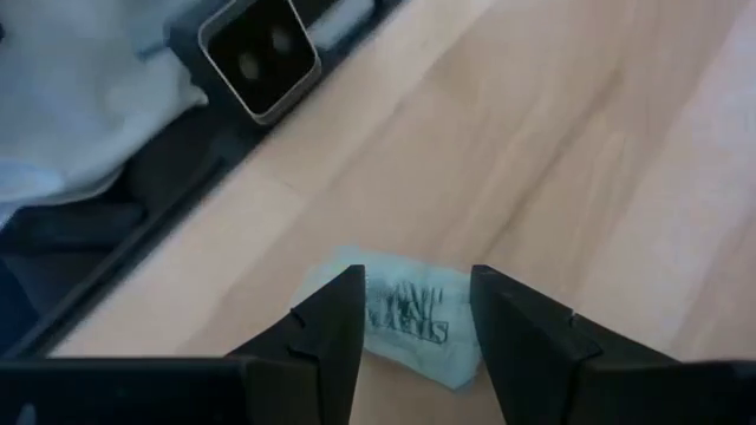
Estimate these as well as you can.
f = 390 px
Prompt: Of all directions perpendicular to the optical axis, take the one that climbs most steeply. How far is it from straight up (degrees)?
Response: ~54 degrees

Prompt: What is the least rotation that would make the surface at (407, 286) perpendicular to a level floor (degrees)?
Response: ~85 degrees

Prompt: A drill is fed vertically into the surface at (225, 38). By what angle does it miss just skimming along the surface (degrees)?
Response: ~18 degrees

